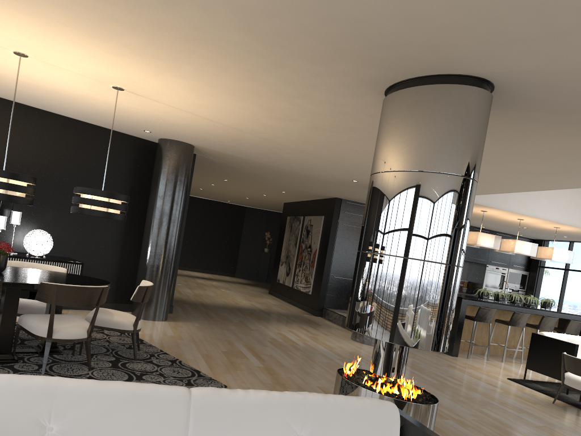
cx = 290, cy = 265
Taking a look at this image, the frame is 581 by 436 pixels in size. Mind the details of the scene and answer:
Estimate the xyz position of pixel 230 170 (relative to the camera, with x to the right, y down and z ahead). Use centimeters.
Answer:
(-117, -187, 979)

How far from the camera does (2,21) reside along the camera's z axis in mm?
3744

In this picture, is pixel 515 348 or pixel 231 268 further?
pixel 231 268

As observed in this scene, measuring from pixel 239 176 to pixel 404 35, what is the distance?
25.5ft

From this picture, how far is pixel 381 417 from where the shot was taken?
87.9 inches

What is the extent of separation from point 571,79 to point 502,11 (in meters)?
0.95

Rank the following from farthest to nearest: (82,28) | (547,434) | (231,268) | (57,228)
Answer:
(231,268) → (57,228) → (547,434) → (82,28)

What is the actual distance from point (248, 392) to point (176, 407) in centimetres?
32

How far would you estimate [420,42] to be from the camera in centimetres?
294

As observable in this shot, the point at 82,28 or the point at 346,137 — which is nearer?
the point at 82,28

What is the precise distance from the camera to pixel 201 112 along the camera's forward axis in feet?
18.0

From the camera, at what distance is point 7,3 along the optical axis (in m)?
3.38

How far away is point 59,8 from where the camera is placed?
3.32 meters

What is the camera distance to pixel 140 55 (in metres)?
3.99

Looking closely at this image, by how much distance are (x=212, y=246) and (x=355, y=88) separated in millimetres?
15209

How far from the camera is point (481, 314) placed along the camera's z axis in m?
8.95

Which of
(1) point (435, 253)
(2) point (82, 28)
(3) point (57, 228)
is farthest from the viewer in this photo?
(3) point (57, 228)

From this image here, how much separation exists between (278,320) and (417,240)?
6.63 metres

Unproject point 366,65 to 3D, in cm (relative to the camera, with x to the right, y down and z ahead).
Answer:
(52, -137, 342)

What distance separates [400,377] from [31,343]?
3.81m

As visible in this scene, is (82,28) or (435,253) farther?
(82,28)

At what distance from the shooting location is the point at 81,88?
532cm

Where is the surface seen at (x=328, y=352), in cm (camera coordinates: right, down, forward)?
(56, 128, 738)
